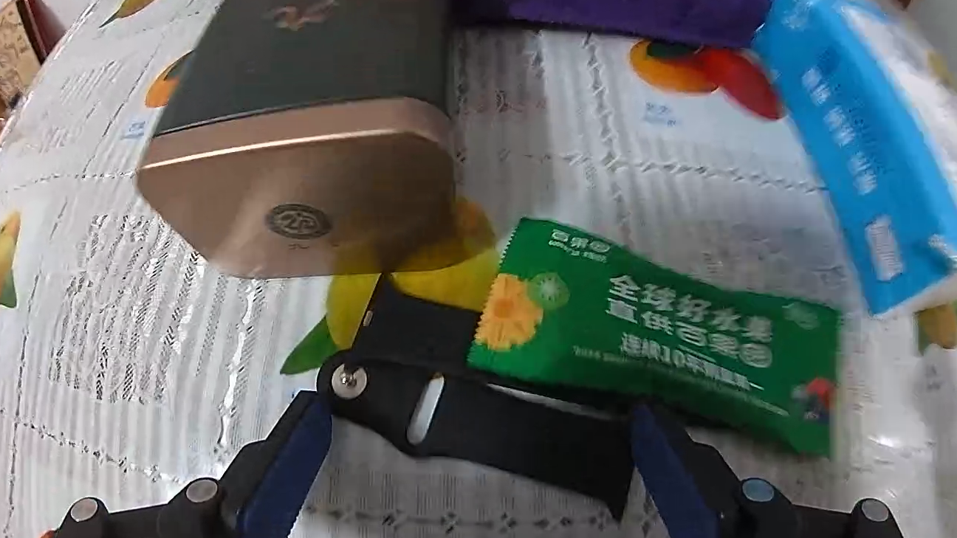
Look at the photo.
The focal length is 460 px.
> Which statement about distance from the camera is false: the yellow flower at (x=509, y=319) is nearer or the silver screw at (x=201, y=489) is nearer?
the yellow flower is nearer
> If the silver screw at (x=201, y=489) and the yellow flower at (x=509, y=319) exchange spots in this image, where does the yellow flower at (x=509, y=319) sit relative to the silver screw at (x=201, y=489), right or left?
left
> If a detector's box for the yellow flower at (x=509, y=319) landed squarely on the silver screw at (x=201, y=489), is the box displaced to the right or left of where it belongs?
left
